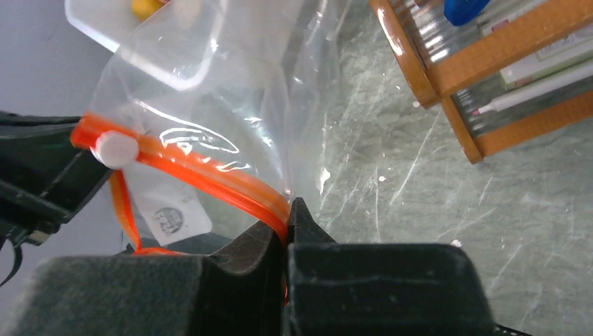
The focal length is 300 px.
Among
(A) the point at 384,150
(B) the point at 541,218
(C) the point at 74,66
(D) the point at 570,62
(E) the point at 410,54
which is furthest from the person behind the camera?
(C) the point at 74,66

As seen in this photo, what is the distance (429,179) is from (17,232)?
35.4cm

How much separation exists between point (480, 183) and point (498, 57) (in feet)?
0.592

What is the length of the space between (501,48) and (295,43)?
28.2 cm

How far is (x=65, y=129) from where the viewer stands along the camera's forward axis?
194 millimetres

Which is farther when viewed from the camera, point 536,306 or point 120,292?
point 536,306

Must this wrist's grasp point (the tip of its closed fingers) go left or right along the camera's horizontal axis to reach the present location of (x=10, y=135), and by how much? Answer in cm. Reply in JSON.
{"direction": "left", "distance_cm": 16.8}

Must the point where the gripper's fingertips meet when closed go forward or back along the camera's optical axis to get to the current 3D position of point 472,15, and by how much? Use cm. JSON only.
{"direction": "forward", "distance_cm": 2.2}

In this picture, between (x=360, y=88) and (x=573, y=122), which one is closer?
(x=573, y=122)

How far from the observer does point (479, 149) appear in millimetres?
288

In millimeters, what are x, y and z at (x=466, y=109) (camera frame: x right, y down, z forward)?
(159, -55, 292)

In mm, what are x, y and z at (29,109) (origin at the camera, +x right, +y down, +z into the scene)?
(-499, -104, 548)

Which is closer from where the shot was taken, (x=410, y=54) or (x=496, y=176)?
(x=410, y=54)

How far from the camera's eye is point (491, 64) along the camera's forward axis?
16.8 cm

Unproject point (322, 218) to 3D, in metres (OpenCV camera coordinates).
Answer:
(0.028, 0.071, 0.415)

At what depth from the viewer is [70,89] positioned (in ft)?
1.962

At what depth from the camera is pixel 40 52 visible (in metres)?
0.555

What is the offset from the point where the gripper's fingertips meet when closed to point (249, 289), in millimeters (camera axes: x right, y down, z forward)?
(-2, 1, -102)

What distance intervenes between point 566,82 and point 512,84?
0.043 metres

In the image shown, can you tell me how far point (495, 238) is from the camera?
0.304m

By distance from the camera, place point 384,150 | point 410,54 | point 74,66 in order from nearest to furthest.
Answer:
point 410,54, point 384,150, point 74,66

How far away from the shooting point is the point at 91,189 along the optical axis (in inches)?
8.33

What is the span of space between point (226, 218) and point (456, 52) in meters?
0.437

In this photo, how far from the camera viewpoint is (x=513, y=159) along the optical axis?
294 millimetres

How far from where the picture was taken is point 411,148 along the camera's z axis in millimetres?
348

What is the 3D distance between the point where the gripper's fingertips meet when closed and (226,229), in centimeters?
40.3

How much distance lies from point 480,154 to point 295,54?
254 mm
